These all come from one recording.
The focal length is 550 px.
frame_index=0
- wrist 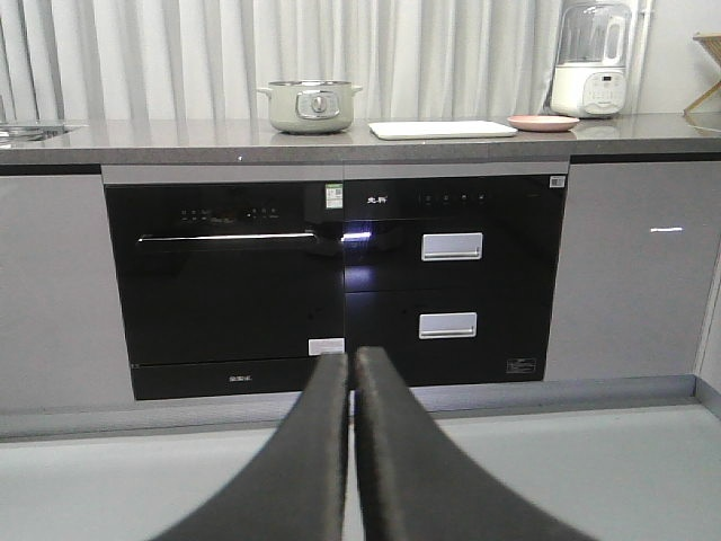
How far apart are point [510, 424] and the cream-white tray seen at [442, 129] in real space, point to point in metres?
0.89 m

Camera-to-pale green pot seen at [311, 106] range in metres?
1.50 m

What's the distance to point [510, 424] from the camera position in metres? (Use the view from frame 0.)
1.65 m

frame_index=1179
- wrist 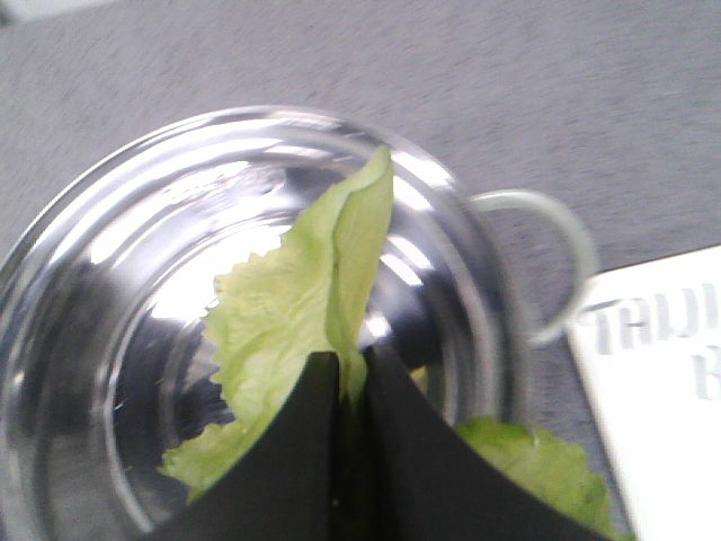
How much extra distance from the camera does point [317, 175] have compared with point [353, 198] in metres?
0.17 m

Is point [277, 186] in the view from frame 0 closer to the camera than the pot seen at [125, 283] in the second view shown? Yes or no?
no

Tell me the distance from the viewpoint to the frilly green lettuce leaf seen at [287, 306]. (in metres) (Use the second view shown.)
0.12 m

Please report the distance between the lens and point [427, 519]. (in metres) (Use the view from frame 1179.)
0.06 m

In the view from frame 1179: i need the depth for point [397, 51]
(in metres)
0.44 m

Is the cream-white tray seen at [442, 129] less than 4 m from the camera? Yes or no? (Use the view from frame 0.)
yes

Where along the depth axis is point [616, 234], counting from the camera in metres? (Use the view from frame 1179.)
0.37 m

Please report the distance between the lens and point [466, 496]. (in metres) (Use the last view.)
0.07 m

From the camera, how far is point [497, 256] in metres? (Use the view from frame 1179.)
0.24 m

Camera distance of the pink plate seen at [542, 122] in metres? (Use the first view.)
1.59 m

